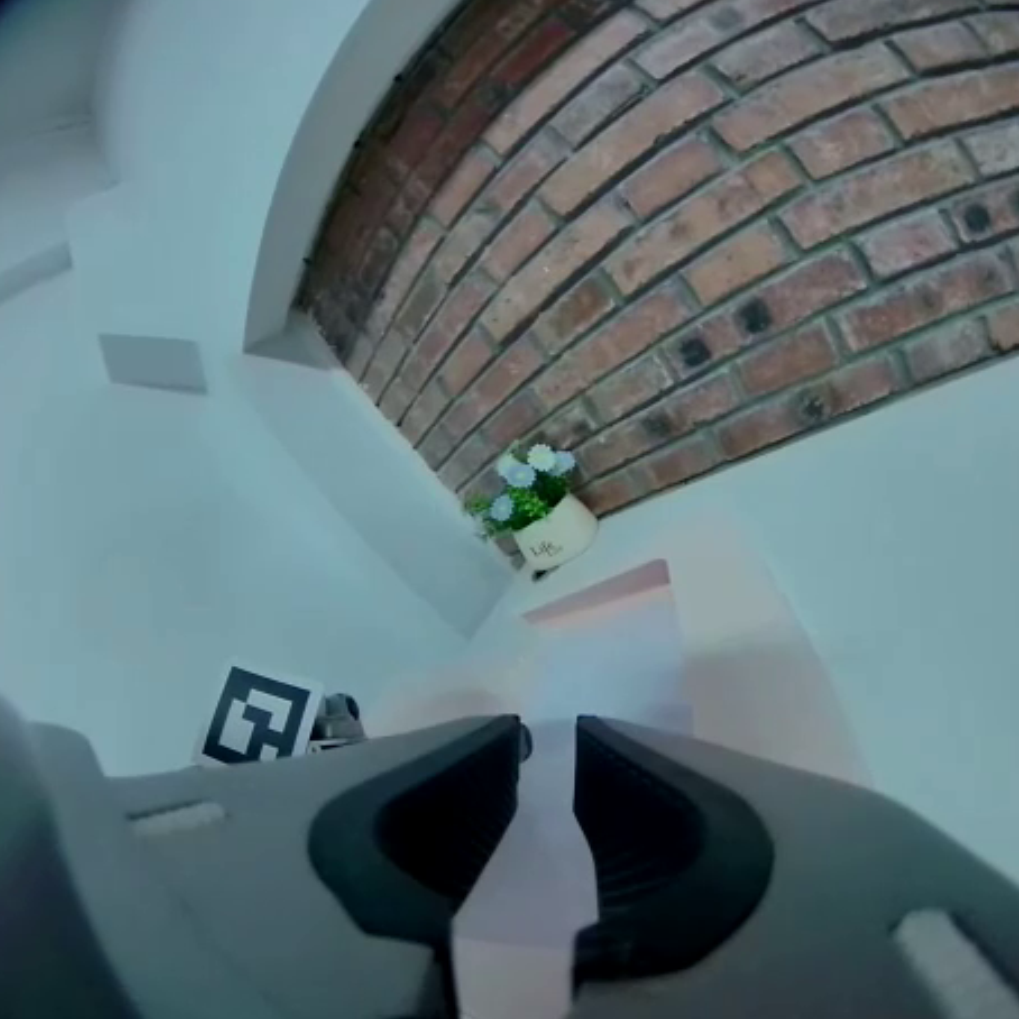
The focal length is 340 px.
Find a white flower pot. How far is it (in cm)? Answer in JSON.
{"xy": [555, 539], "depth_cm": 48.4}
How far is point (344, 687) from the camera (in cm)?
56.3
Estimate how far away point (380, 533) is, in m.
0.57
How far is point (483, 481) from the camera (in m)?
0.61
